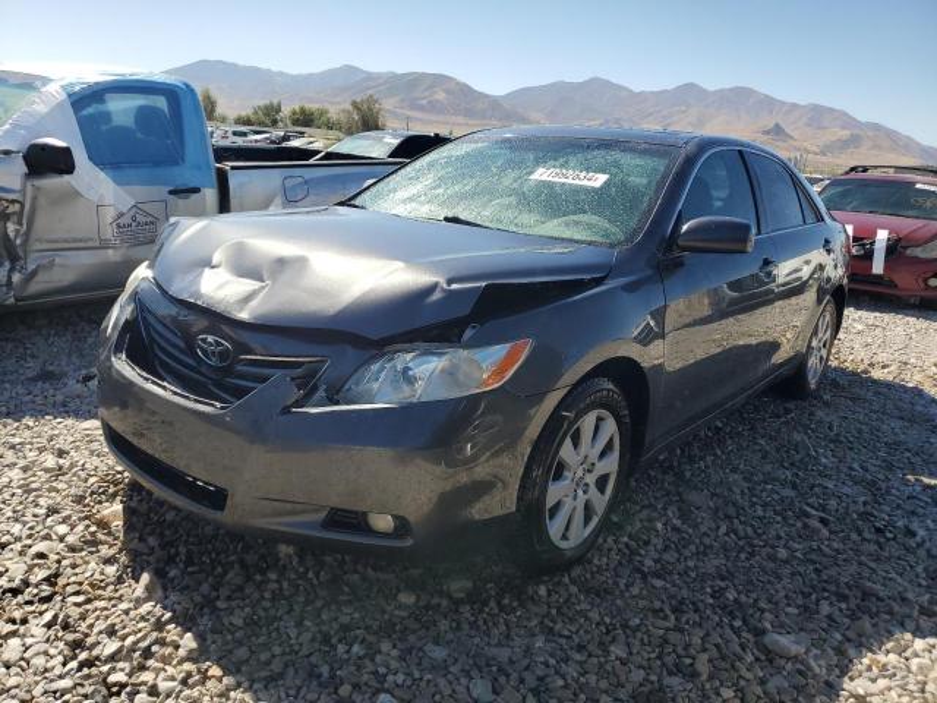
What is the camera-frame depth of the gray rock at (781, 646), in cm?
262.3
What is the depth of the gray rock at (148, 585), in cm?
254.5
